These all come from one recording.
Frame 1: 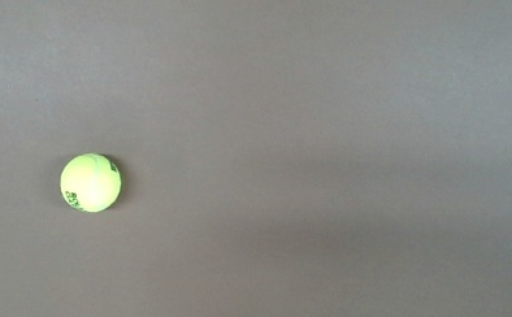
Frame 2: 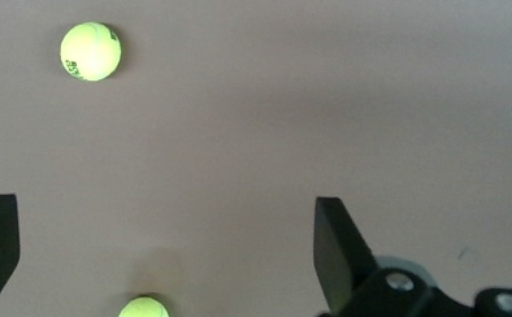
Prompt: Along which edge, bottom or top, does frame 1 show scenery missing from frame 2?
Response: Top

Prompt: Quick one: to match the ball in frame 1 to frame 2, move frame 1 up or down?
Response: Up

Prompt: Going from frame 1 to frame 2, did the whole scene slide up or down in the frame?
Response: Up

